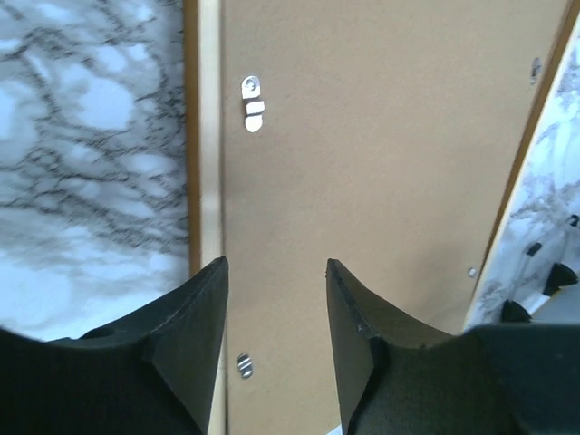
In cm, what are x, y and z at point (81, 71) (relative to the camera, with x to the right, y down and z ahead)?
(-8.2, -5.8, 13.6)

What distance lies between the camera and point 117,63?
0.466ft

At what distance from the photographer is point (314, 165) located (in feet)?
0.671

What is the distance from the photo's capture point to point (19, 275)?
153 millimetres

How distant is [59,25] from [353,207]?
17.7 cm

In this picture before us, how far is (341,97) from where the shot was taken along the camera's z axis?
0.649 ft

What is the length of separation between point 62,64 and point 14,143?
1.39 inches

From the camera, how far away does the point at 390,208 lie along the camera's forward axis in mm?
259

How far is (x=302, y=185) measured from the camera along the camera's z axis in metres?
0.204

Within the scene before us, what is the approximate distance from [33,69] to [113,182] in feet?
0.167

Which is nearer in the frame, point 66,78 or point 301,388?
point 66,78

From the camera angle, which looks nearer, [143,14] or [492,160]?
[143,14]

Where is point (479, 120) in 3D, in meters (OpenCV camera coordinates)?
(0.151, -0.082, 0.284)

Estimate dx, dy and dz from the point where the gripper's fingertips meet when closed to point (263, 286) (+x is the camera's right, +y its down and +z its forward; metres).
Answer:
(-0.011, 0.020, 0.065)

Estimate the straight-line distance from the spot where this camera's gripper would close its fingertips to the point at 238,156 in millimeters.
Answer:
60

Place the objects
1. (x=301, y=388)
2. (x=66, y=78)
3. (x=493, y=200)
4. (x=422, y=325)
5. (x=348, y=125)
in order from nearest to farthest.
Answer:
(x=422, y=325)
(x=66, y=78)
(x=348, y=125)
(x=301, y=388)
(x=493, y=200)

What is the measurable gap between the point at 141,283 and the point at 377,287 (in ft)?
0.590

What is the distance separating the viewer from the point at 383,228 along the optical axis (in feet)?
0.865

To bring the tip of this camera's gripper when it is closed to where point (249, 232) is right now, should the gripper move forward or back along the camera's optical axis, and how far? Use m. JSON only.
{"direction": "forward", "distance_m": 0.045}

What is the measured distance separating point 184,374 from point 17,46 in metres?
0.127

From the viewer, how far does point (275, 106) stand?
0.578 ft

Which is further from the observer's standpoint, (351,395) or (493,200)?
(493,200)

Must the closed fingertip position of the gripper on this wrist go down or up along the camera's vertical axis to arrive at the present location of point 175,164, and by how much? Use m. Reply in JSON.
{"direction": "up", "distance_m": 0.047}

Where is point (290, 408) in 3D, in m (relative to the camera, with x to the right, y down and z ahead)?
(-0.002, 0.146, 0.276)

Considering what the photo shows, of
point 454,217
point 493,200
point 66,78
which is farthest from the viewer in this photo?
point 493,200

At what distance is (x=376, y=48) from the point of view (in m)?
0.200
